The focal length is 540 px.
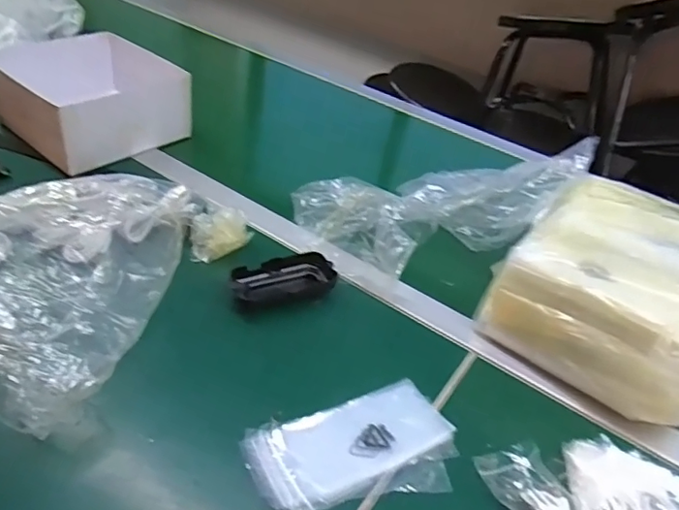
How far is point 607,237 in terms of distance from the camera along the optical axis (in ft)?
1.73

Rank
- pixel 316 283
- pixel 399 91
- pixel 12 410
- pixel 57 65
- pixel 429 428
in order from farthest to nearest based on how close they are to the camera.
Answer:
pixel 399 91, pixel 57 65, pixel 316 283, pixel 429 428, pixel 12 410

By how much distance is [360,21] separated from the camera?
2.69 m

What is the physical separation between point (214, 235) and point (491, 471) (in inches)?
13.94

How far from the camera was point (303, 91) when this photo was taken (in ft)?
8.10

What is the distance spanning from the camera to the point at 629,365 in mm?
481

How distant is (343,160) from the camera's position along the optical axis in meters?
2.67

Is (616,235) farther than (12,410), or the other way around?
(616,235)

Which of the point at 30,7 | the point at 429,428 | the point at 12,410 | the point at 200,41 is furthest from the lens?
the point at 200,41

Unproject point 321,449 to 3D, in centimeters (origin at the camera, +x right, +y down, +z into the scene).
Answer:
(-1.6, 16.0, 43.9)

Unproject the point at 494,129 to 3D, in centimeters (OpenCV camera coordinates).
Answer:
(44.5, -36.2, 165.0)

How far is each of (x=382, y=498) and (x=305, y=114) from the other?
228.1 cm

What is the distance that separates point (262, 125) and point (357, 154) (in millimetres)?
478

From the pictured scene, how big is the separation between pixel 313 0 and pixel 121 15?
1.09 meters

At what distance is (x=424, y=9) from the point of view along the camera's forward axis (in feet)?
8.90

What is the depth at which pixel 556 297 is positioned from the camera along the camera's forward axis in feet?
1.65

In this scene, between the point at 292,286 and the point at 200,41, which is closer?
the point at 292,286

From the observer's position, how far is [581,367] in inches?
20.11

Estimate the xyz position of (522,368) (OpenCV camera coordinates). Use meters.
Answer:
(0.177, 0.112, 0.546)

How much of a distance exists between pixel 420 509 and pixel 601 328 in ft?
0.73

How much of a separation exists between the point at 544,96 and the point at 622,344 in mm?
1169

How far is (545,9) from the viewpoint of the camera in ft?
8.53

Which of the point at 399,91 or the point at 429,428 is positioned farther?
the point at 399,91
